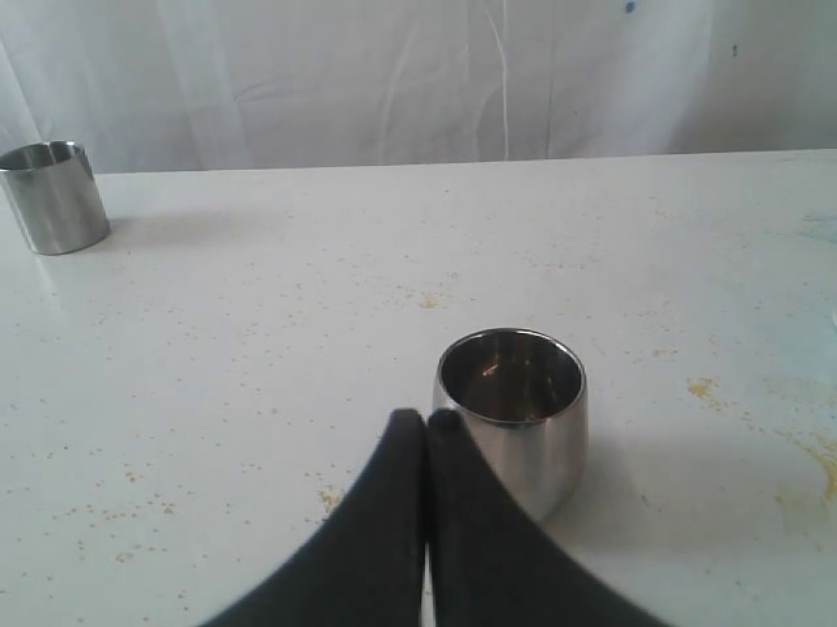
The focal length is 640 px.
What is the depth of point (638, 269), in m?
0.50
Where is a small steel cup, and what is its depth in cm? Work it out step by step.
Location: (515, 384)
Opposite edges: (466, 337), (582, 470)
Size in the image = √((582 − 466)² + (470 − 337)²) = 176 px
True size ≈ 8.3 cm
Distance = focal length × true size ÷ size in the image = 640 × 8.3 ÷ 176 = 30.2 cm
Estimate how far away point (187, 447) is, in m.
0.36
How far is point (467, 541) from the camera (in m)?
0.07
